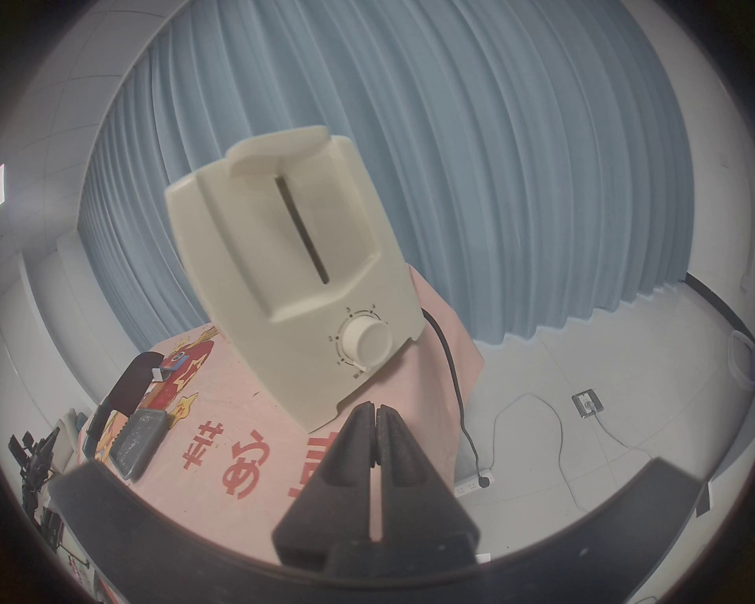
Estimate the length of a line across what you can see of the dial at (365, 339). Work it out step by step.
Actual span ≈ 3.4 cm
Endpoints: (347, 321), (386, 360)
Apparent span = √((386 - 347)² + (360 - 321)²) = 55 px
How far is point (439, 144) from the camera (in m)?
0.626
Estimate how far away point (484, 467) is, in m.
0.558
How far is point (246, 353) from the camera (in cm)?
9.0
